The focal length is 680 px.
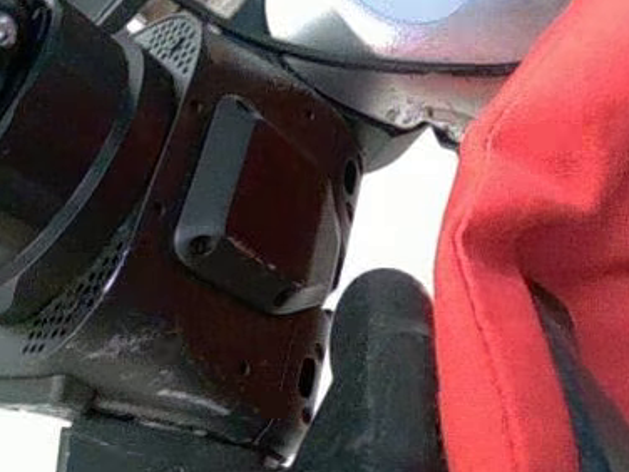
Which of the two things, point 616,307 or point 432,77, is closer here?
point 616,307

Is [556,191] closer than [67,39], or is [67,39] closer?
[556,191]

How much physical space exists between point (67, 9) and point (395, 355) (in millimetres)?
121

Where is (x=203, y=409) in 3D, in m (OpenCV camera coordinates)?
(-0.029, 0.045, 0.178)

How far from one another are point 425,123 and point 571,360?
21.8 cm

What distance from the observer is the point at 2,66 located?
139 millimetres

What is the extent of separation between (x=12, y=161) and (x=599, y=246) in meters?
0.11

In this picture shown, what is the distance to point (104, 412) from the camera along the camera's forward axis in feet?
0.59

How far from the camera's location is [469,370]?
6.1 cm

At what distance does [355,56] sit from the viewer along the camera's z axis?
24.9 centimetres

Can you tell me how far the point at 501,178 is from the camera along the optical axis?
70mm

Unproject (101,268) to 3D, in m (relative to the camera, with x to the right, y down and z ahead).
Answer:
(-0.047, 0.007, 0.153)

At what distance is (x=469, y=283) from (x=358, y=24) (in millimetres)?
199

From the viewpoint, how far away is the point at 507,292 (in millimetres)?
67

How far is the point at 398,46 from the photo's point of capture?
0.25 metres

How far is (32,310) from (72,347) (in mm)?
15

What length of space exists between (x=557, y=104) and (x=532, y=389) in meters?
0.03

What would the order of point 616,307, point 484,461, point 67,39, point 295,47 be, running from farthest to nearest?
point 295,47, point 67,39, point 616,307, point 484,461

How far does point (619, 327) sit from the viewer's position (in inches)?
3.71

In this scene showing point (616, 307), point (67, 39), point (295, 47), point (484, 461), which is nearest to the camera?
point (484, 461)

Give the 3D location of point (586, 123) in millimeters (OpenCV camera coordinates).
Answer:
(31, -13, 74)

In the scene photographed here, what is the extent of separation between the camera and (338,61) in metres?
0.25

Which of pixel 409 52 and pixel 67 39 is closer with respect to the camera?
pixel 67 39
